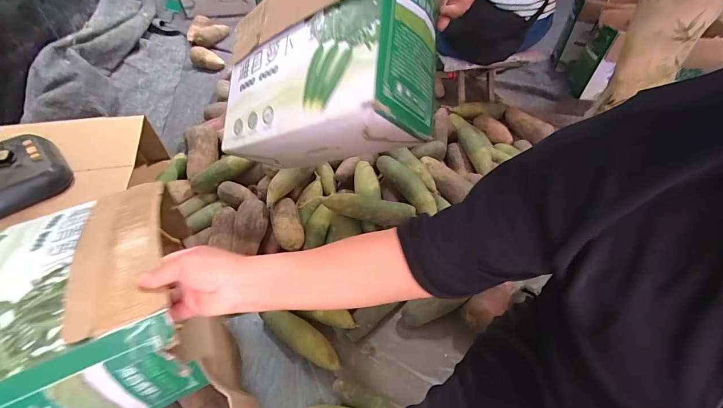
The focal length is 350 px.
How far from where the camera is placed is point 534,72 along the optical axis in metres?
1.411

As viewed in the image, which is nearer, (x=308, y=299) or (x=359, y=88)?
(x=308, y=299)

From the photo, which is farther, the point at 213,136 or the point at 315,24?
the point at 213,136

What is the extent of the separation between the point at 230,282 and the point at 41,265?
0.251 m

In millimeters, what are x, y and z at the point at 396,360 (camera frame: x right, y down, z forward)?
(73, 325, 720)

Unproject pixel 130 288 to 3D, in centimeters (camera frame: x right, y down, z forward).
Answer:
(-23.6, 8.7, 36.2)

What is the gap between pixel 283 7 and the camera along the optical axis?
622mm

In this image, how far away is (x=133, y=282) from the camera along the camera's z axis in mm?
367

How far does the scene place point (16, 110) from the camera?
1.053 meters

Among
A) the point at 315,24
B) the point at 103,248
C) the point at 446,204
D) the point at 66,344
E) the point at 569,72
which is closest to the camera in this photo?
the point at 66,344

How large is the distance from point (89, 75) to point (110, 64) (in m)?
0.327

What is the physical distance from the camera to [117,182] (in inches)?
34.30

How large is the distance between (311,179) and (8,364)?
684 millimetres

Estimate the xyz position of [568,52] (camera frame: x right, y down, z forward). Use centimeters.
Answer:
(80.9, -58.8, 135.9)

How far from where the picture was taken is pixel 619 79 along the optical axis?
2.584ft

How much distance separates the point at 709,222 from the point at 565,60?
58.66 inches

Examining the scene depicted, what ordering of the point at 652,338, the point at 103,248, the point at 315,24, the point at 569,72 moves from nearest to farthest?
the point at 652,338, the point at 103,248, the point at 315,24, the point at 569,72

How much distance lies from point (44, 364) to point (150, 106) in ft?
4.070

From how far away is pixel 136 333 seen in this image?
334 millimetres

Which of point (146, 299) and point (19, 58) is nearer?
point (146, 299)

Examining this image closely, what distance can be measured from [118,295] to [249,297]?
5.29 inches

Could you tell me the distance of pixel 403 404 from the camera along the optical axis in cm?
68.3

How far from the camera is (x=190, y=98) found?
134.9cm
